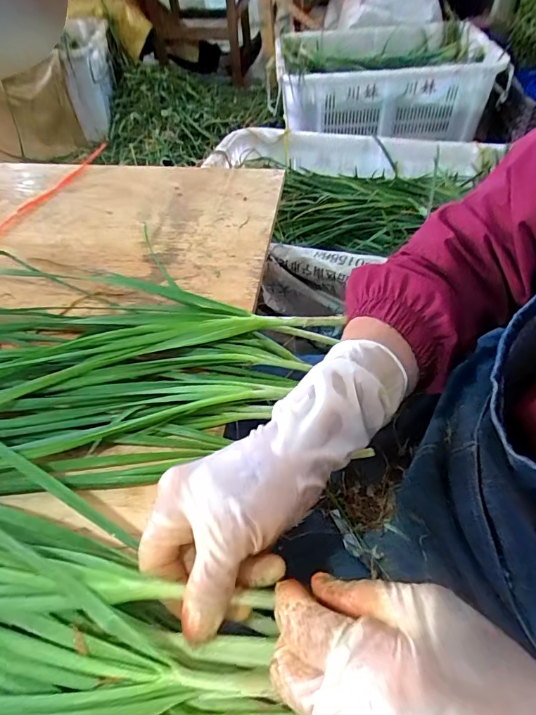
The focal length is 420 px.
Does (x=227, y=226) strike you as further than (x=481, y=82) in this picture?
No

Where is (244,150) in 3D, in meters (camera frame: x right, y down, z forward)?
(-0.054, -0.477, 0.976)

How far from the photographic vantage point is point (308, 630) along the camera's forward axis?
0.528 ft

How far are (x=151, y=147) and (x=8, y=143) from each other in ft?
1.65

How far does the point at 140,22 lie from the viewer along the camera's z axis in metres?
1.49

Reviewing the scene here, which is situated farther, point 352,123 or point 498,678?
point 352,123

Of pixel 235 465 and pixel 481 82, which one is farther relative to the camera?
pixel 481 82

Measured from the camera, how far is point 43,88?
1.36 m

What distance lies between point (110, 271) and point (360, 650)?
0.41 metres

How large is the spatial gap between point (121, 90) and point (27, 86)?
326mm

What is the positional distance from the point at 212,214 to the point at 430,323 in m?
0.33

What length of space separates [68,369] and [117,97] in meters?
1.57

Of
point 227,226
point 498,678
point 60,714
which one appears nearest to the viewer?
point 498,678

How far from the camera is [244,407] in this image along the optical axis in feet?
1.07

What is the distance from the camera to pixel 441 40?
1.33m

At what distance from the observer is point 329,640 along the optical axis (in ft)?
0.51

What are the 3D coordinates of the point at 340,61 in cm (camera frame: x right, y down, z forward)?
(21.6, -88.7, 126.8)

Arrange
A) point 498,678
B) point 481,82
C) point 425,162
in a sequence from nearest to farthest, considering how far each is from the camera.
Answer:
1. point 498,678
2. point 425,162
3. point 481,82

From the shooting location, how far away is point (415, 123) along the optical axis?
1.22 m

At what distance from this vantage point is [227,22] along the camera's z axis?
158.6cm

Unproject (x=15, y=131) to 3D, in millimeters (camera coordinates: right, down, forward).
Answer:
(-876, -783, 1464)

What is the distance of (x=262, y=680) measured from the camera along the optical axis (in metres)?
0.19

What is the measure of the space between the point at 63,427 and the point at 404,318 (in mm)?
254
